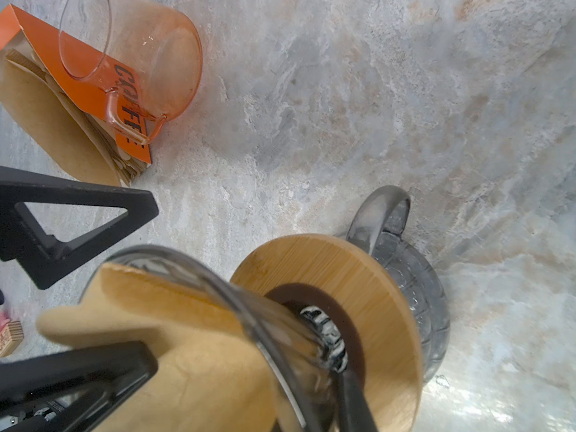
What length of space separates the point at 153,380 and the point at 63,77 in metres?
0.281

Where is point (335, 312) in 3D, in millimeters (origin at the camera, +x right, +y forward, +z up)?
(20, 126, -37)

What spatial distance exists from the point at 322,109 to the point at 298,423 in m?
0.224

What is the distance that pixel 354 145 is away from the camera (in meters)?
0.236

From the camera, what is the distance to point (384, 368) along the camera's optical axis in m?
0.115

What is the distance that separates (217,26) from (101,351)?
11.82 inches

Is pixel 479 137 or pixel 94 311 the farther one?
pixel 479 137

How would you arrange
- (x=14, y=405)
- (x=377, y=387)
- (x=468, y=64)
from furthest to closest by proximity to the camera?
(x=468, y=64), (x=377, y=387), (x=14, y=405)

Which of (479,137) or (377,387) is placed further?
(479,137)

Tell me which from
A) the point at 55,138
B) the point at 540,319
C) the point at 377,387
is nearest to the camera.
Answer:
the point at 377,387

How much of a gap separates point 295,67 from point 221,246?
0.170 metres

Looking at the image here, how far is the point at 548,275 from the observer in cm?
16.9

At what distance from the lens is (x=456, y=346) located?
19.7 centimetres

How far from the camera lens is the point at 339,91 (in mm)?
244

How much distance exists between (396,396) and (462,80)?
0.185 metres

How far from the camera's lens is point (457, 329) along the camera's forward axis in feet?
0.647

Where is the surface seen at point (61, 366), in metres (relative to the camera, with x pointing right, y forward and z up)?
(-0.065, 0.099, -0.041)

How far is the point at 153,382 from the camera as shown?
0.383 ft

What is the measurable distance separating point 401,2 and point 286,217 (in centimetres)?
17.8

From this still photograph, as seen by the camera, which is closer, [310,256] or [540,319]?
[310,256]

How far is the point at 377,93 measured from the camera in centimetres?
22.6

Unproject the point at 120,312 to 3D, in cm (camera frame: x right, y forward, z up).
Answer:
(-5.1, 10.3, -2.8)

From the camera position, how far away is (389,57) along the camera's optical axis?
0.221 metres
